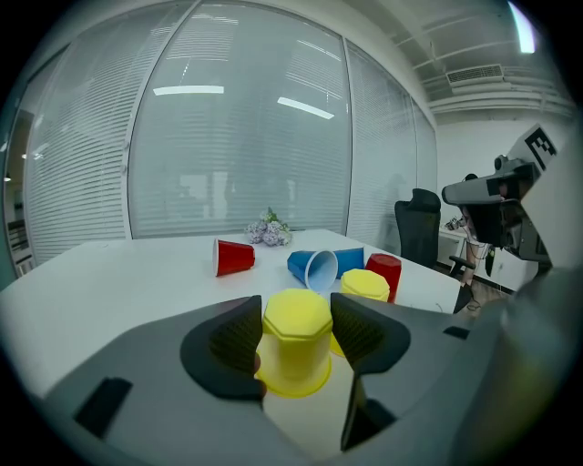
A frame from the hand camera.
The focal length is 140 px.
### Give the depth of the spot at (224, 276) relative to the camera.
Approx. 24.7 cm.

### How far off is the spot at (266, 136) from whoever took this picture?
Approx. 51.9 cm.

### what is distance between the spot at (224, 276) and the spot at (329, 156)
Approx. 71.4 cm.

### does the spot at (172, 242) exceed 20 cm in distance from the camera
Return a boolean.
True

